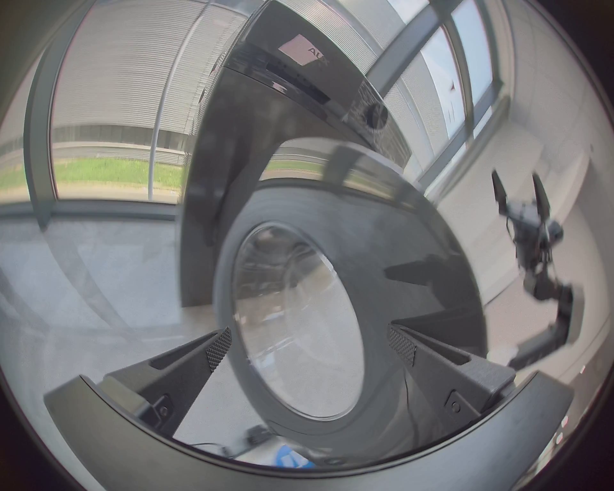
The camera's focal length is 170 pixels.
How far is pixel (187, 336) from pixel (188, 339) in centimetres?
1.2 cm
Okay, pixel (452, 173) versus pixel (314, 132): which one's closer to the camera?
pixel (314, 132)
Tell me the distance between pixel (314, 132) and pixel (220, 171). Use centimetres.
18.1 cm
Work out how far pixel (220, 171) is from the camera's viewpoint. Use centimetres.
24.8 cm
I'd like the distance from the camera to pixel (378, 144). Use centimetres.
36.4 cm
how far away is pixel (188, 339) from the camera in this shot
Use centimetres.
46.3 cm
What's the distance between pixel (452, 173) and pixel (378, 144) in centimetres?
212.6 cm
